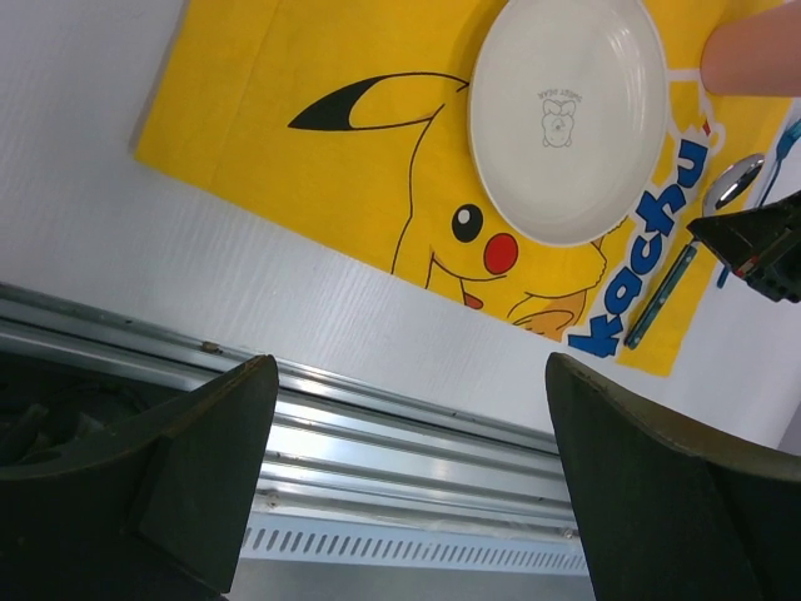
### Which direction, left or right, do you sweep the pink cup to get it farther from the gripper, as the camera sees it?
right

### To line up the gripper with the pink cup, which way, left or right, should the pink cup be moved in the camera's view?
left

